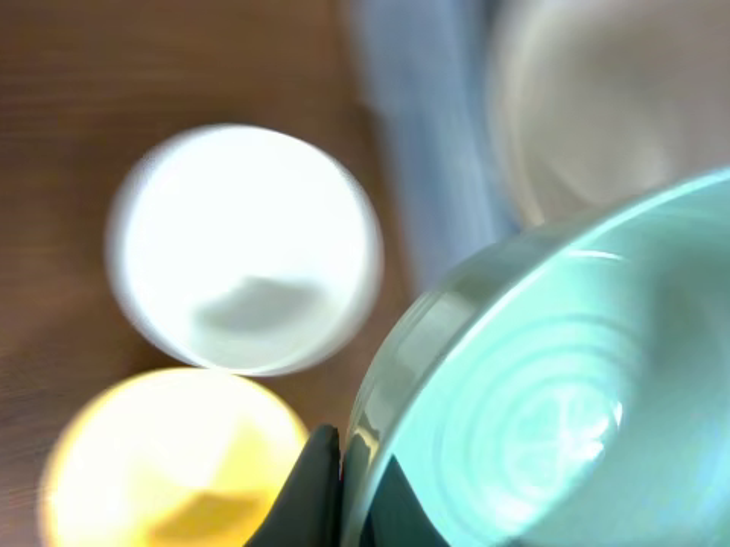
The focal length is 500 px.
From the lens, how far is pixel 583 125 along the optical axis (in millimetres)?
308

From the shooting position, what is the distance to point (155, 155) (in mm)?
270

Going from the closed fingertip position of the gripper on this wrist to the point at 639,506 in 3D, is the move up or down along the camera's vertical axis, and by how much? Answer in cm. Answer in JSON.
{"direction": "down", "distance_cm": 3.0}

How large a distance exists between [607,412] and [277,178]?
0.667 ft

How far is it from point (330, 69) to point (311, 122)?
0.117 ft

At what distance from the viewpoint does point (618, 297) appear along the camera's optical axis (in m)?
0.125

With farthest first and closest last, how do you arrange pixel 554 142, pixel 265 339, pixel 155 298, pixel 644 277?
pixel 554 142 > pixel 265 339 > pixel 155 298 > pixel 644 277

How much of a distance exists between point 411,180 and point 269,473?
7.64 inches

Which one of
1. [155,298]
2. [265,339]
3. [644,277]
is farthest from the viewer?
[265,339]

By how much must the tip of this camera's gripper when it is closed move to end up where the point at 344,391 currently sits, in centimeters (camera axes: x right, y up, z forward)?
(-0.9, -3.7, 20.2)

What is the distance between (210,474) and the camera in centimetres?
27.3

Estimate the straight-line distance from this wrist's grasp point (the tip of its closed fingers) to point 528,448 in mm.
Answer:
59

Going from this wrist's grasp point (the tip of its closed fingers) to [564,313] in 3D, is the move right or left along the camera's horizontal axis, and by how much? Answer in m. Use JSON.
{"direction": "right", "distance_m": 0.052}

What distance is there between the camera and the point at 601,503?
5.37 inches

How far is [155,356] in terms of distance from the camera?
268 millimetres

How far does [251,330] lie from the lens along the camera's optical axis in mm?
280

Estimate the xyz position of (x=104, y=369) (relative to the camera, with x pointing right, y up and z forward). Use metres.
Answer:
(-0.141, -0.052, 0.261)

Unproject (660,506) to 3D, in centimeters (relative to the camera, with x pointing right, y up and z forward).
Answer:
(8.1, -6.4, 13.6)

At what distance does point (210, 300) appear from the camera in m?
0.276

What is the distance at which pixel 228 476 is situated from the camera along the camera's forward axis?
276 mm

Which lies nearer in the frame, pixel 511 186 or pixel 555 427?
pixel 555 427

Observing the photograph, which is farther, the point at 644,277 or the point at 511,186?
the point at 511,186

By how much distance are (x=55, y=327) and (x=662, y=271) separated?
0.273 meters

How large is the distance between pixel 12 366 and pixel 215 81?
0.189 m

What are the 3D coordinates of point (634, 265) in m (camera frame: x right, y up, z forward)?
(0.066, 0.002, 0.123)

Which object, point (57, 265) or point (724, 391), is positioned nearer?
point (724, 391)

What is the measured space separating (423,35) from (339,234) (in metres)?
0.144
